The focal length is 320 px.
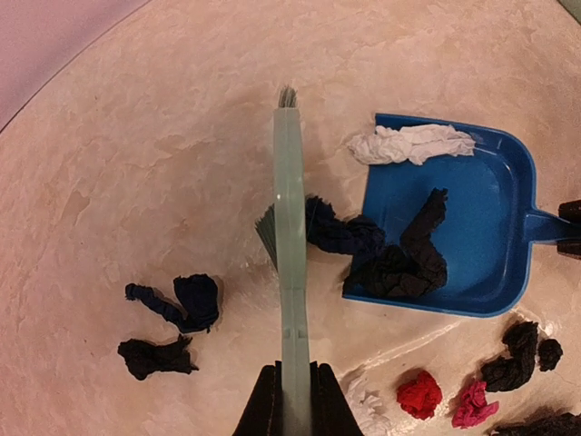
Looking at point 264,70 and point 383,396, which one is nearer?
point 383,396

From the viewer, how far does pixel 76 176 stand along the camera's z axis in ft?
0.831

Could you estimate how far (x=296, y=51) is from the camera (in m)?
0.239

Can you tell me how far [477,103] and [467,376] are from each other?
0.656 ft

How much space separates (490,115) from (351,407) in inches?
9.19

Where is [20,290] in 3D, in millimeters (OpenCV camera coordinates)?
(-283, 75, 245)

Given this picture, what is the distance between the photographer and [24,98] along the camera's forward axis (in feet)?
1.026

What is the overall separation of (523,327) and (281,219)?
18.2cm

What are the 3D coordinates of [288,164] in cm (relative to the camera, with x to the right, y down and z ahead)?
(-0.1, -1.7, 10.3)

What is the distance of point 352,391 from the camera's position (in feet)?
0.605

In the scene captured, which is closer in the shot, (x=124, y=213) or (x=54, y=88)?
(x=124, y=213)

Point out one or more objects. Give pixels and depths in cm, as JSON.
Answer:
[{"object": "green hand brush", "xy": [290, 227], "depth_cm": 10.0}, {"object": "paper scraps", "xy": [338, 229], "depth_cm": 19.5}, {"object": "blue dustpan", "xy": [481, 227], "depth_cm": 18.4}, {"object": "table", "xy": [136, 136], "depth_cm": 24.8}]

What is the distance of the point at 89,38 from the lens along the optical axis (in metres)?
0.299

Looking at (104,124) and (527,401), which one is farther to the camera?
(104,124)

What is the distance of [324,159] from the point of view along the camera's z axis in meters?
0.218

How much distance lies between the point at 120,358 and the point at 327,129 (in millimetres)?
240

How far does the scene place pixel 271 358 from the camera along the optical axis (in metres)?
0.199

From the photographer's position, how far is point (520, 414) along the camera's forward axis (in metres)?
0.161
